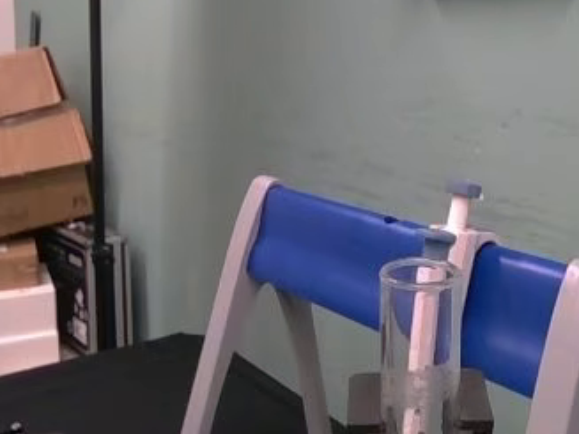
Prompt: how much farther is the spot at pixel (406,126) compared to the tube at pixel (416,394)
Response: ~0.83 metres.

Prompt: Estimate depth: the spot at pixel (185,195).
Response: ~1.61 metres.

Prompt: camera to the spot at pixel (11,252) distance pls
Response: ~1.84 metres.

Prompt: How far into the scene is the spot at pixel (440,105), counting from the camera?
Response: ~0.92 metres.

